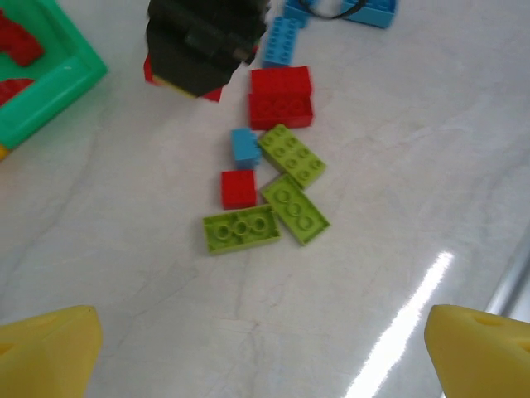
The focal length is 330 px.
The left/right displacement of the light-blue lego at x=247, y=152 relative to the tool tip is 12 millimeters to the left.
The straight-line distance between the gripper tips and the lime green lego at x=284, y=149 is 230 millimeters.
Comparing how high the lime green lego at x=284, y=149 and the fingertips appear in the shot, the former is higher.
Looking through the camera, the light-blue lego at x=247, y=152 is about 293 millimeters away.
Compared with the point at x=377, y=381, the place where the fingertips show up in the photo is higher.
